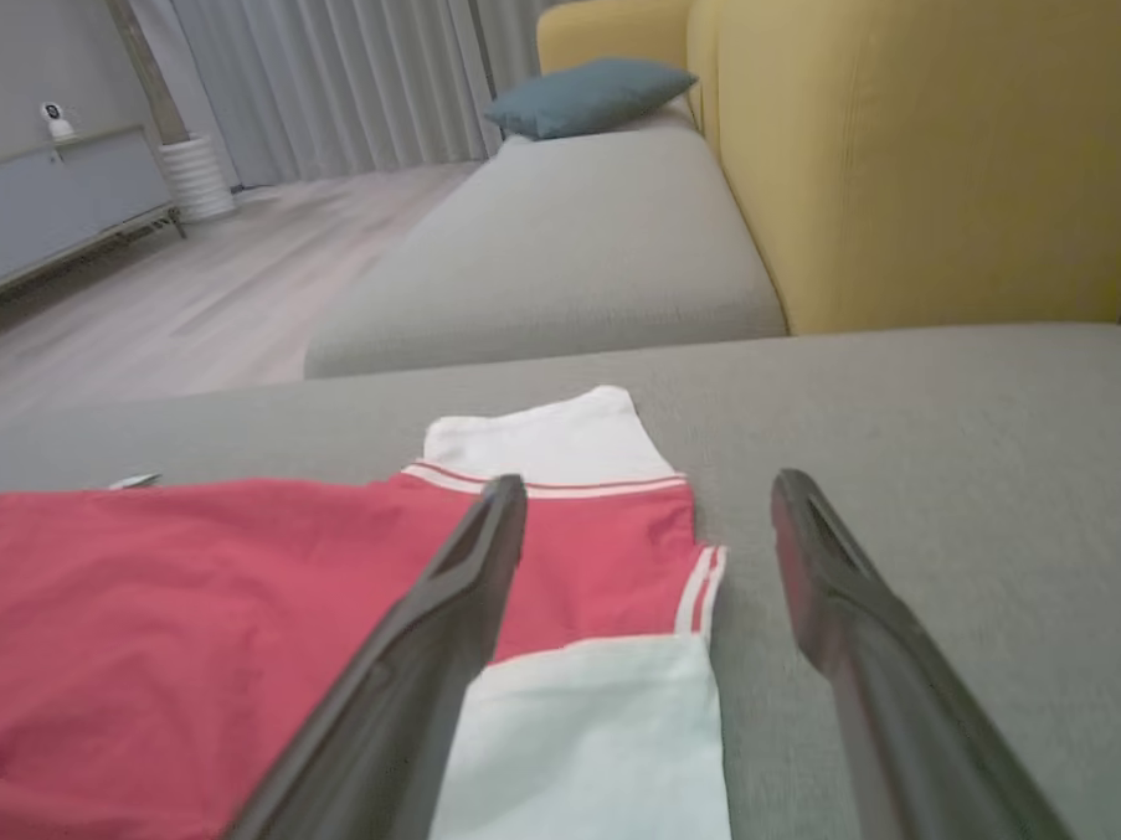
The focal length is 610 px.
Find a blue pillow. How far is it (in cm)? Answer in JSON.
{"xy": [592, 97], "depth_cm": 158.4}
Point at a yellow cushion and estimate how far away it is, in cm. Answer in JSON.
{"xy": [956, 78], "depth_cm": 47.1}
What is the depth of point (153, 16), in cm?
303.9
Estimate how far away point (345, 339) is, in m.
0.691
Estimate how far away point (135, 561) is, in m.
0.317
